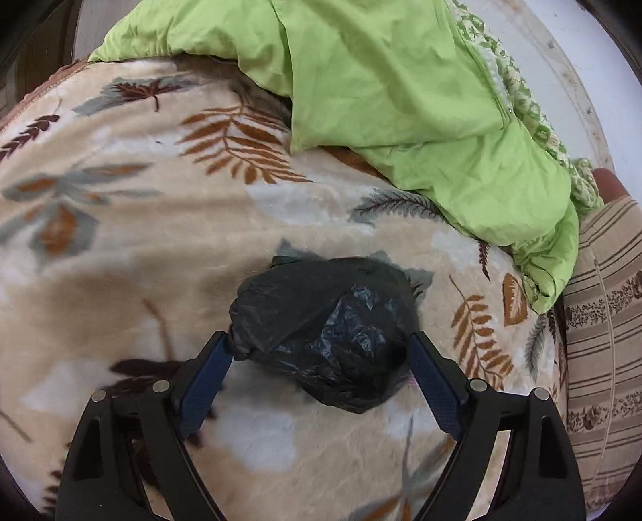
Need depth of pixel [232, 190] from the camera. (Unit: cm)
It's about 17.5 cm away.
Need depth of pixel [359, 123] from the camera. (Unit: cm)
It's about 22.7 cm away.
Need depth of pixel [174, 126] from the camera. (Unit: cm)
It's about 17.9 cm away.
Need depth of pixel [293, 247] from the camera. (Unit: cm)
It's about 17.7 cm away.
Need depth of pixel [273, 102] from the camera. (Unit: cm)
It's about 25.1 cm away.
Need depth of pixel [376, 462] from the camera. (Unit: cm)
It's about 12.5 cm away.
